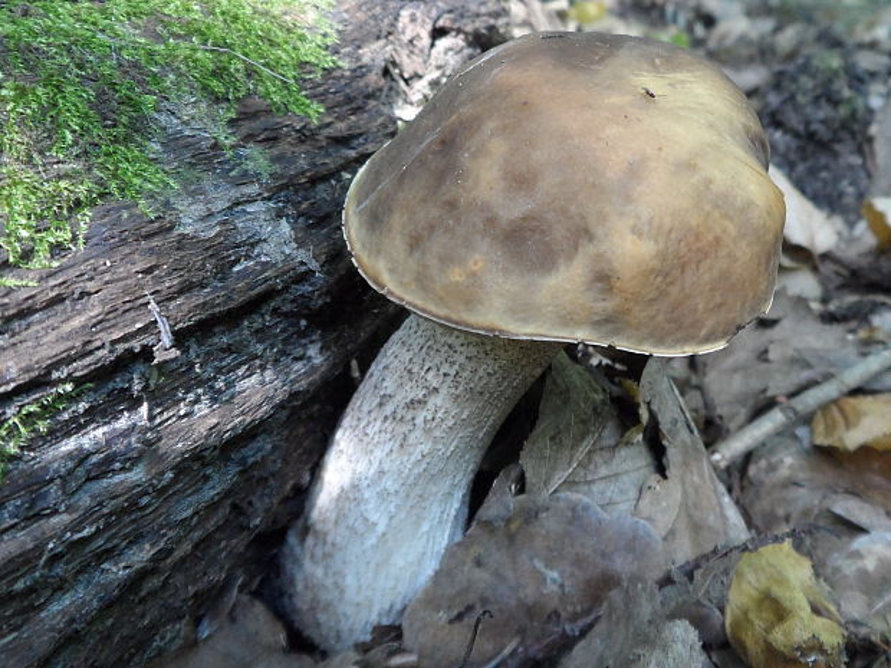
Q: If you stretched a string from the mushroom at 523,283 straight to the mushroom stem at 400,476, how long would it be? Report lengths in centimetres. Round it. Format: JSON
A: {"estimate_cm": 7}
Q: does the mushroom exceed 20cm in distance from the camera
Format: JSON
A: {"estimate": false}
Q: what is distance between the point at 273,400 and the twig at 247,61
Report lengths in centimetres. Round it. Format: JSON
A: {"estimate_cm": 8}
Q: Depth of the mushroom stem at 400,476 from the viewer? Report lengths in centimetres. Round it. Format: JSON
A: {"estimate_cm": 22}
